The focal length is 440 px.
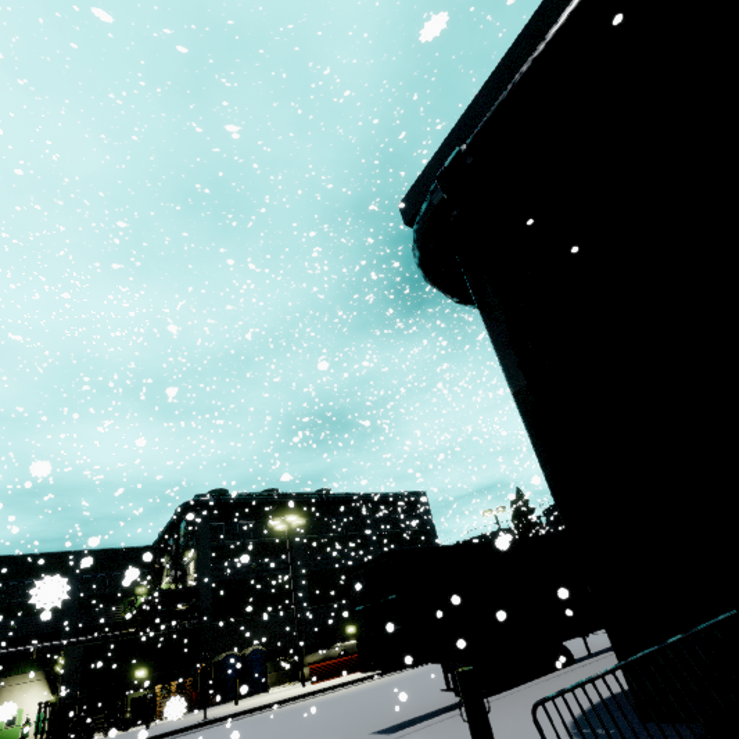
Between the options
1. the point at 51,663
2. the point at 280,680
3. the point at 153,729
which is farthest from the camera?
the point at 51,663

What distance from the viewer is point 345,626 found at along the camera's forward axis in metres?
36.8

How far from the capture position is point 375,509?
4501 centimetres

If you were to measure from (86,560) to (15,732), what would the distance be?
4965 cm

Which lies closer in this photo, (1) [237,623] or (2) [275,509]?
(1) [237,623]

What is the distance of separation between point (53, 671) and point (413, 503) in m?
35.8

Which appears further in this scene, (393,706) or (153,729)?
(153,729)

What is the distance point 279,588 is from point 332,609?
510 cm

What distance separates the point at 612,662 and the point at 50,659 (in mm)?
47610

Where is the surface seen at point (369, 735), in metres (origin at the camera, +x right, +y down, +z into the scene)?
(-0.01, 8.46, 9.57)

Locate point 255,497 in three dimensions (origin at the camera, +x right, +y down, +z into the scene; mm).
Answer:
(-9784, 11355, 37513)

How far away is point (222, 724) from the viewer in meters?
18.0

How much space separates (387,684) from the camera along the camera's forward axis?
62.7ft

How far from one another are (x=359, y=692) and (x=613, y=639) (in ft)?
55.0

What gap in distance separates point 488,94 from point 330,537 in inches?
1525

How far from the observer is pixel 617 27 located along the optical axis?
655 centimetres

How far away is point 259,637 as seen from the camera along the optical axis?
3295 centimetres

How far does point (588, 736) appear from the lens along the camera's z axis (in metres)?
5.28

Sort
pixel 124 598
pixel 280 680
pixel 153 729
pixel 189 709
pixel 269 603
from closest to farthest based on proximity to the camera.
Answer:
pixel 153 729
pixel 189 709
pixel 280 680
pixel 269 603
pixel 124 598

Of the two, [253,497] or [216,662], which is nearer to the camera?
[216,662]

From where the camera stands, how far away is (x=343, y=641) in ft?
118

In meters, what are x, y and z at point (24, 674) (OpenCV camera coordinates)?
(-29.44, 26.36, 36.33)

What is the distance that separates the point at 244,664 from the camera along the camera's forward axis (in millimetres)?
30148
